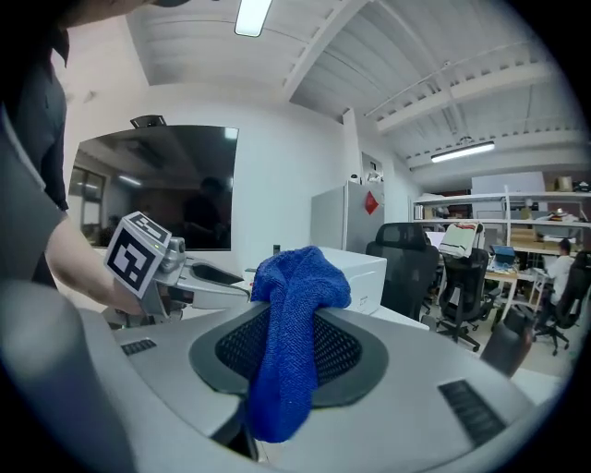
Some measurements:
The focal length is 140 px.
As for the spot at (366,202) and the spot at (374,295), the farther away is the spot at (366,202).
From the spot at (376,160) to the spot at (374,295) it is 1903 millimeters.
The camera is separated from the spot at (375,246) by 978 millimeters.
